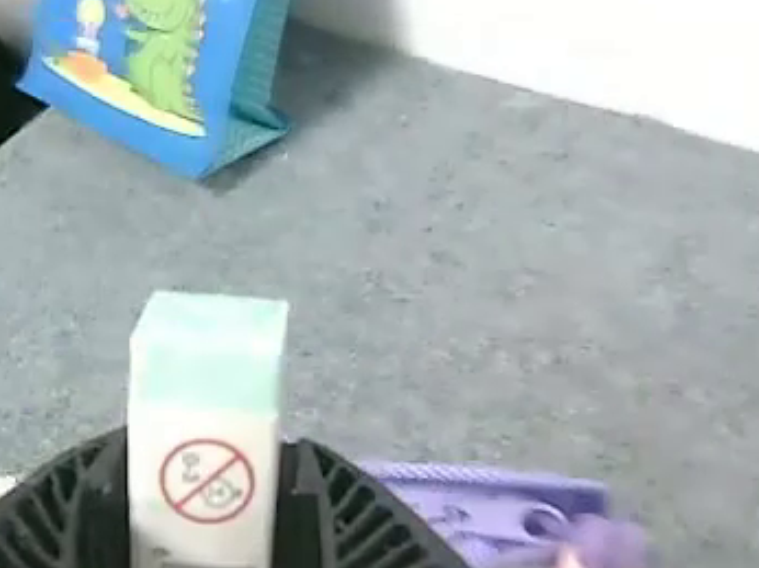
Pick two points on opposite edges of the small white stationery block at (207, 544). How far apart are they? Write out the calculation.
True size: about 1.8 cm
Edge pixels: (129, 540), (271, 548)
Size in pixels = sqrt((271 - 129)^2 + (548 - 540)^2) = 142 px
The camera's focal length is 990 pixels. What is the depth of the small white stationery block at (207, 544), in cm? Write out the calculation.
Distance from the camera = focal length * true size / size in pixels = 990 * 1.8 / 142 = 12.5 cm
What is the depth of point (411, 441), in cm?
46.1
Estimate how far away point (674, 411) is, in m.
0.435
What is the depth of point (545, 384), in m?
0.462
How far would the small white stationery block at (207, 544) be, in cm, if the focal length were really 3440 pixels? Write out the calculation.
Distance from the camera = focal length * true size / size in pixels = 3440 * 1.8 / 142 = 43.6 cm
